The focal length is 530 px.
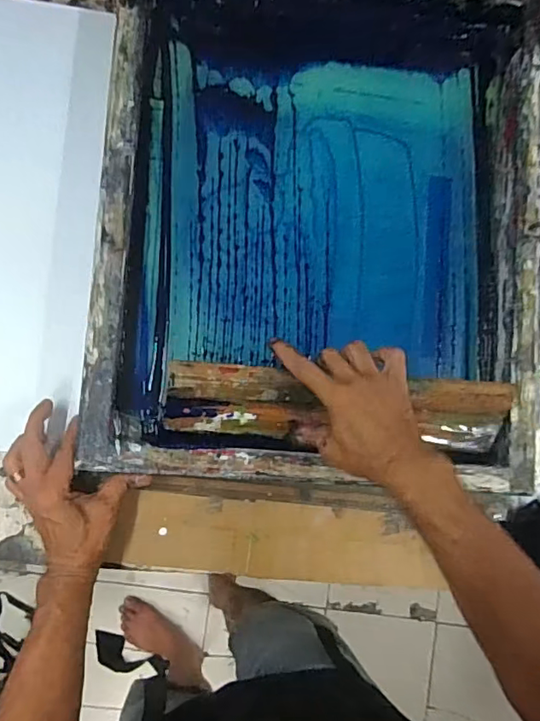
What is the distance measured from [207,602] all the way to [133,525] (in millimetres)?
841

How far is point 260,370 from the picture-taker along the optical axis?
488 mm

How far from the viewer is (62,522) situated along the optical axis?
0.437 metres

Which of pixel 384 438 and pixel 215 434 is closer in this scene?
pixel 384 438

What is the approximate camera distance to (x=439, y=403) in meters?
0.522

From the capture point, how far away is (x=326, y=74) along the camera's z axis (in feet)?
2.033

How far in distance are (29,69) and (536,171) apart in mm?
536

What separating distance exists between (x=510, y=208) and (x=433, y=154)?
0.101m

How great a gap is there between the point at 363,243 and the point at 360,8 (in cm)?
25.7

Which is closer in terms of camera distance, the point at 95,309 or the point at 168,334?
the point at 95,309

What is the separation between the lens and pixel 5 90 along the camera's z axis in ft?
1.832

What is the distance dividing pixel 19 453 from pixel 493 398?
45.5 centimetres

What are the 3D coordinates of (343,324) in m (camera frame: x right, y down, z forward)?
(0.075, -0.035, 0.579)

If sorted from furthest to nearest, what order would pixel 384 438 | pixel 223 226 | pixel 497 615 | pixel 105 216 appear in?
pixel 223 226
pixel 105 216
pixel 384 438
pixel 497 615

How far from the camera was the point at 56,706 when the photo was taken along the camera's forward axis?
1.199 ft

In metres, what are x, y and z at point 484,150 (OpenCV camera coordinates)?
(0.239, -0.233, 0.660)

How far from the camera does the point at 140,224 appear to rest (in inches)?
21.75

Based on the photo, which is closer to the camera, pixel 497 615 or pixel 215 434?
pixel 497 615

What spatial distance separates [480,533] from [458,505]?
0.026 m

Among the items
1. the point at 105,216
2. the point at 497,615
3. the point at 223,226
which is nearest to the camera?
the point at 497,615

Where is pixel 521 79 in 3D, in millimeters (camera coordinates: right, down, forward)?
(261, -291, 628)

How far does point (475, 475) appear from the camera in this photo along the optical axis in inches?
21.44

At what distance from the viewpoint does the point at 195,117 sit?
58.5 cm
